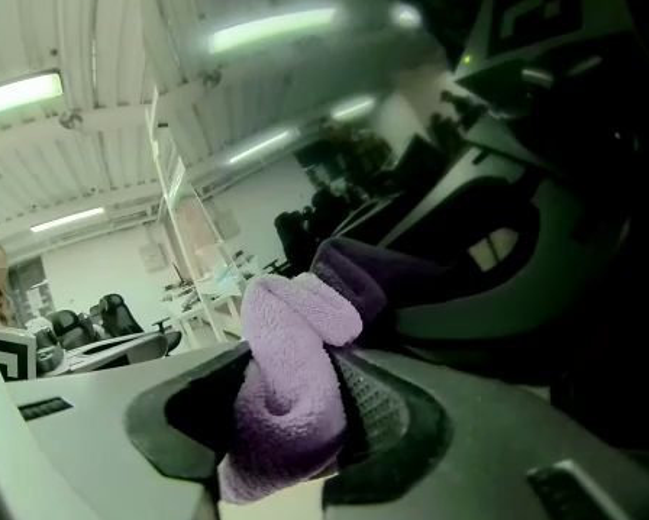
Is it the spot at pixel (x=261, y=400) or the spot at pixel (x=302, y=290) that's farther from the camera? spot at pixel (x=302, y=290)
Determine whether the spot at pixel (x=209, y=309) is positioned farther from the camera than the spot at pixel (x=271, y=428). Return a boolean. True
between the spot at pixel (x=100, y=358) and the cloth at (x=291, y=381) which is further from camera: spot at pixel (x=100, y=358)
